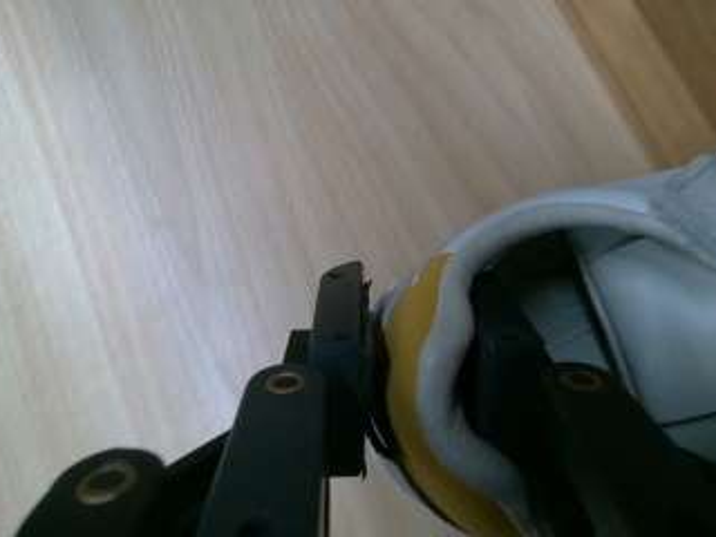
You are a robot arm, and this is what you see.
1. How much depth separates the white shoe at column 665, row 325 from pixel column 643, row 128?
approximately 8.0 cm
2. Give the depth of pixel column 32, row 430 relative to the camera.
approximately 16.8 cm
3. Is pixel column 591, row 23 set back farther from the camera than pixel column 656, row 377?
yes
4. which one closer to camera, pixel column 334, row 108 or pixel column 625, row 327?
pixel column 625, row 327
